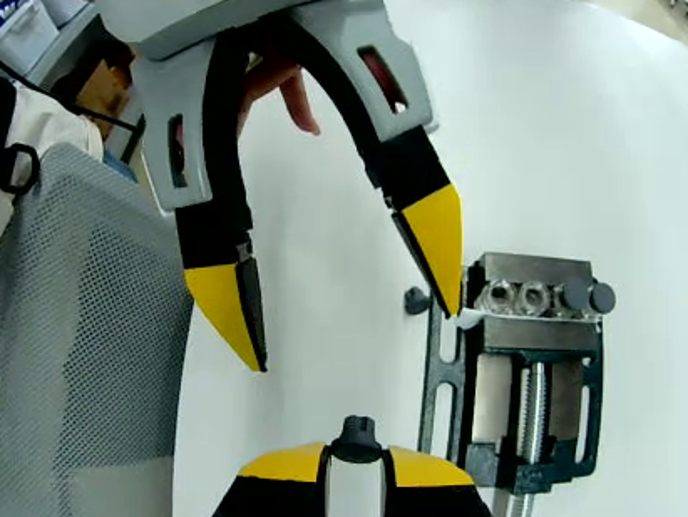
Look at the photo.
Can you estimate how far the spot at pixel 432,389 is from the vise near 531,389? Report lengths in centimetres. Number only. 6.6
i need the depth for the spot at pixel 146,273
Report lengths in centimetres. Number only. 26.9
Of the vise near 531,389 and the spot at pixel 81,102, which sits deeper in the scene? spot at pixel 81,102
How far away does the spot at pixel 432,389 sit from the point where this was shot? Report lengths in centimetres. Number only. 21.9
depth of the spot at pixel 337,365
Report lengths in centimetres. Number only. 23.9
